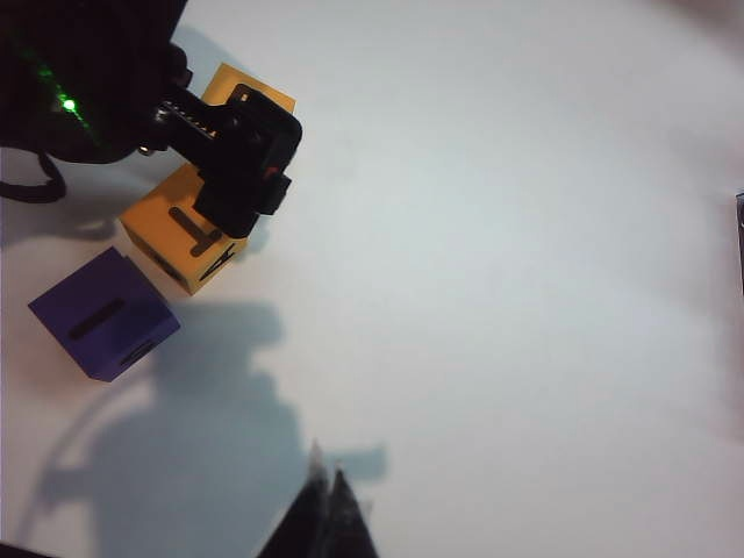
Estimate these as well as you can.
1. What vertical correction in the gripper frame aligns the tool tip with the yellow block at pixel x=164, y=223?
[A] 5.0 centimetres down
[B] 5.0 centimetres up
A
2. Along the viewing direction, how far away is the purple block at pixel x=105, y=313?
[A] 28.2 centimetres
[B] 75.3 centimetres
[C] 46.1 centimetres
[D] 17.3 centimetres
A
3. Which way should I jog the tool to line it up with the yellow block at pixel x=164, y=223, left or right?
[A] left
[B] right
A
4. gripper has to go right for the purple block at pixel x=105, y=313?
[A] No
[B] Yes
A
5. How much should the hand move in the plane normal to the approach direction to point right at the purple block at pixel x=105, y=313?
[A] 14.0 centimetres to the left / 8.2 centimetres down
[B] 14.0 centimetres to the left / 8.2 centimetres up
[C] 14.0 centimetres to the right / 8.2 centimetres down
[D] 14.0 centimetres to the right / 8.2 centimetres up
A
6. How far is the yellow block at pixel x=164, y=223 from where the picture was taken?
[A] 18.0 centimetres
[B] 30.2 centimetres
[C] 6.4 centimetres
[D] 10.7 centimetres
B
